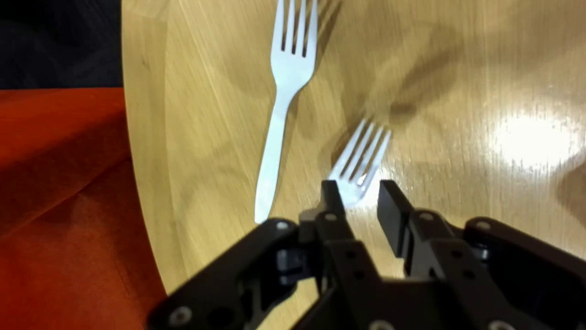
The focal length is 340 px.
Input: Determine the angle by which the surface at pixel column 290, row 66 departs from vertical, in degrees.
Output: 89
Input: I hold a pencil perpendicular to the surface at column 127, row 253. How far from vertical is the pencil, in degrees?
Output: 84
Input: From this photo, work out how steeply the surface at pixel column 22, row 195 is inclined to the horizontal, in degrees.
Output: 87
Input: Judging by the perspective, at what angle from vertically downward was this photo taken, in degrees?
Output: 32
